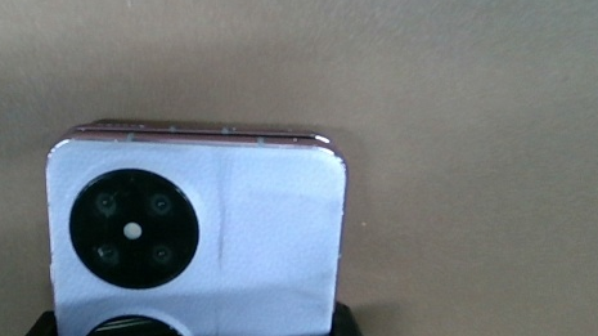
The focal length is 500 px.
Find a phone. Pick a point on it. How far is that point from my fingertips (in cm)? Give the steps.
Where the fingertips would meet: at (196, 322), depth ≈ 16.4 cm
Phone: at (196, 232), depth ≈ 11.6 cm
Forward = object depth − fingertip depth = 11.6 − 16.4 = -4.8 cm
Right of the fingertips ≈ 0.3 cm
Down from the fingertips ≈ -3.9 cm
Distance = √(forward² + right² + down²) = √((-4.8)² + 0.3² + (-3.9)²) = 6.2 cm
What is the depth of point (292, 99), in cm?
12.9
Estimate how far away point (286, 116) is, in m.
0.129
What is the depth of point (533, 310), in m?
0.142
